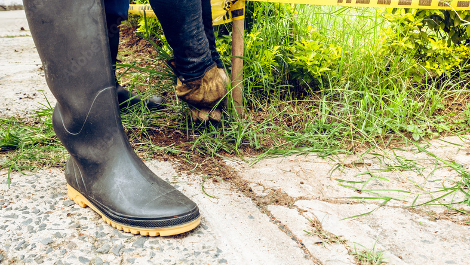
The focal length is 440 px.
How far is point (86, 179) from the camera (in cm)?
67.7
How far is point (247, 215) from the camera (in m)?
0.690
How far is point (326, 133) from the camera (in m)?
0.958
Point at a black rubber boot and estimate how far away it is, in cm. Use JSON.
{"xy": [95, 110], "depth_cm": 65.2}
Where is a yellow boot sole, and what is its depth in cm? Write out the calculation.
Pixel: (131, 228)
Opposite edges: (68, 196), (193, 228)
Size in the image = sqrt((193 - 68)**2 + (228 - 196)**2) = 129 px
Physical size ~ 18.6 cm
Depth = focal length * physical size / size in the image = 440 * 18.6 / 129 = 63.4 cm
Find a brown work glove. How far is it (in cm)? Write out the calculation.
Pixel: (205, 94)
Opposite edges: (192, 118), (223, 69)
Size in the image = sqrt((223 - 192)**2 + (118 - 69)**2) = 58 px
Physical size ~ 11.7 cm
Depth = focal length * physical size / size in the image = 440 * 11.7 / 58 = 88.8 cm
